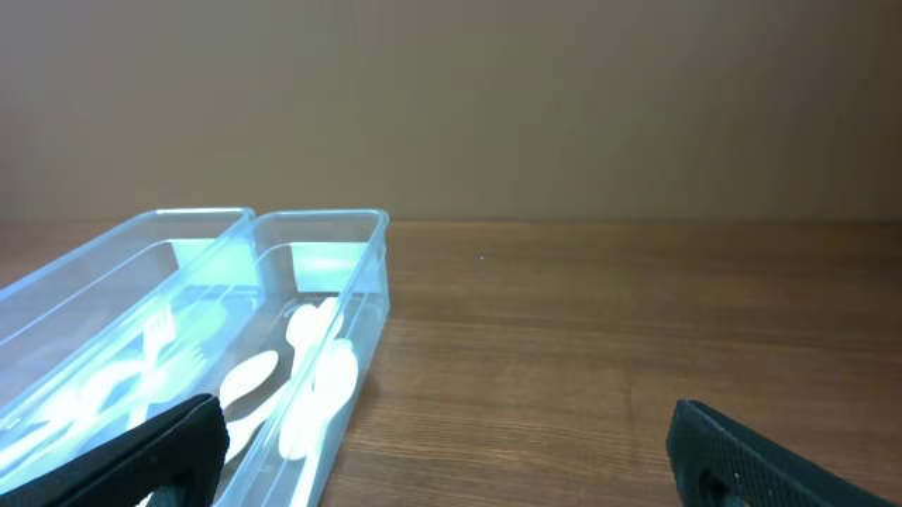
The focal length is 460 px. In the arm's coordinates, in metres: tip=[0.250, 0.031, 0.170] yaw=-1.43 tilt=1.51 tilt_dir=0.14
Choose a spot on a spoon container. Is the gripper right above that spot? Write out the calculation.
Spoon container: pixel (369, 304)
Where the gripper would land: below the image
Error right in the image ≈ -0.076 m
Error up in the image ≈ 0.255 m
Image right, in the arm's axes = (cos(yaw), sin(yaw)) = (cos(-1.43), sin(-1.43)) = (0.140, -0.990)
Image up, in the arm's axes = (-sin(yaw), cos(yaw)) = (0.990, 0.140)
Move = error right * image right + error up * image up = -0.076 * (0.140, -0.990) + 0.255 * (0.990, 0.140) = (0.242, 0.111) m
Goal = tip + move = (0.250, 0.031) + (0.242, 0.111) = (0.492, 0.142) m
Length of the move = sqrt(0.242^2 + 0.111^2) = 0.266 m
Lined up (within 0.02 m)? 0.266 >= 0.02, so no
